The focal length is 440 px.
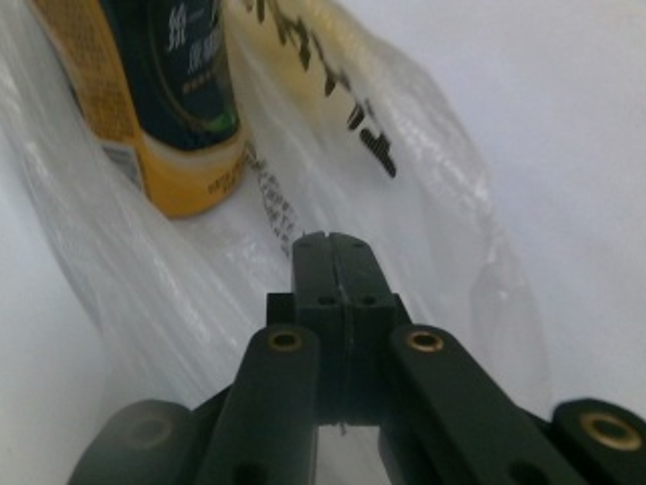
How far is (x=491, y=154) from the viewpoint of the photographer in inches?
8.29

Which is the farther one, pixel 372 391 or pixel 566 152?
pixel 566 152

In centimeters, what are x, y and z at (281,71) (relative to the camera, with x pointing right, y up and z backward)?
(-1.8, 7.5, -19.1)

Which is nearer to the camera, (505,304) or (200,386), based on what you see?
(200,386)

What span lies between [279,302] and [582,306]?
0.459 ft

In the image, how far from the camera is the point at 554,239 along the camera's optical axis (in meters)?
0.191

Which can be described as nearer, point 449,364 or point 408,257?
point 449,364

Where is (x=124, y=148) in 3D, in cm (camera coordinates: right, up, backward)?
(-6.5, 3.1, -13.9)

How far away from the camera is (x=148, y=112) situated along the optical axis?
12.7 cm

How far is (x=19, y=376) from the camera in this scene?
13.7 cm

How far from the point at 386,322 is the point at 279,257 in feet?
0.311

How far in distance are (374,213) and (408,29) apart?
130mm

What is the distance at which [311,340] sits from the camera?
0.072m

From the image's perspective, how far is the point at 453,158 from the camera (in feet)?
0.653

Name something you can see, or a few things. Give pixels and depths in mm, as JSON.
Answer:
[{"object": "bottle", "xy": [164, 100], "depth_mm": 124}, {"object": "bag", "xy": [437, 221], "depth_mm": 186}]

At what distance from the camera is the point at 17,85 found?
0.620 ft

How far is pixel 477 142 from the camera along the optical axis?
21.2cm

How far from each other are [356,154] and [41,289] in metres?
0.132
